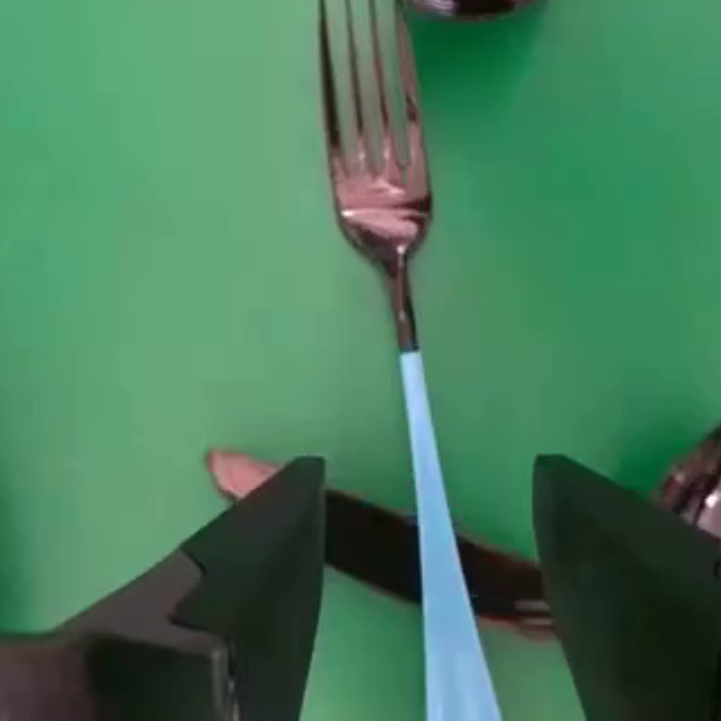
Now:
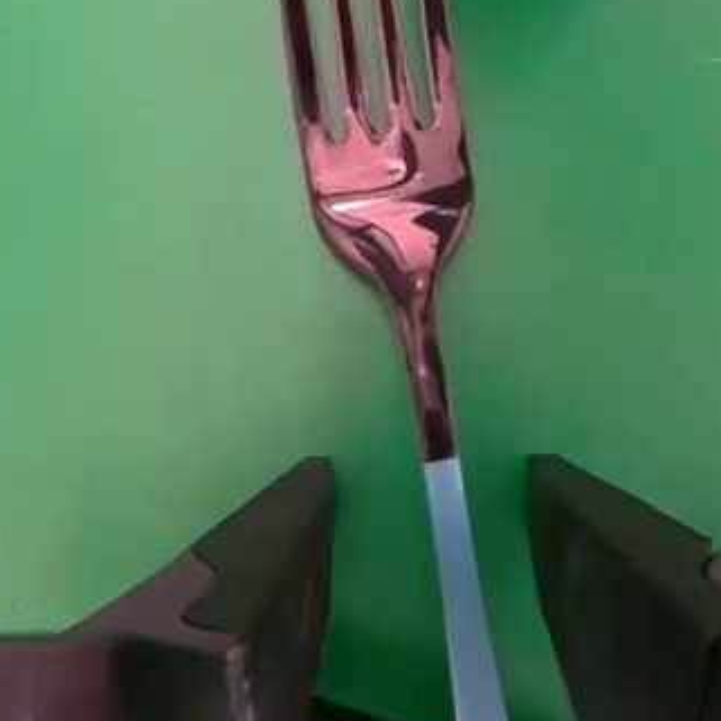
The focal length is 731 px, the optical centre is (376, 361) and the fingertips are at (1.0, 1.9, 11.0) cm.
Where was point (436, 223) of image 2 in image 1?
[414, 219]
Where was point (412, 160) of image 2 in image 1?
[396, 185]
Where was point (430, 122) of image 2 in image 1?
[407, 162]
